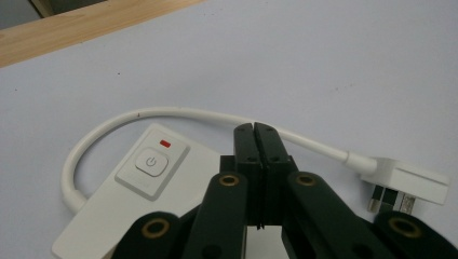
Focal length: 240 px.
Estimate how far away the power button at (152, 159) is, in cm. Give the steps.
True size ~ 1.4 cm
Edges: (146, 173), (156, 151)
Apparent size = sqrt((156 - 146)**2 + (173 - 151)**2) = 24 px
Distance = focal length * true size / apparent size = 240 * 1.4 / 24 = 14.0 cm
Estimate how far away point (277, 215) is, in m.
0.081
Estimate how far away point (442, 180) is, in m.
0.127
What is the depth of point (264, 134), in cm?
10.0
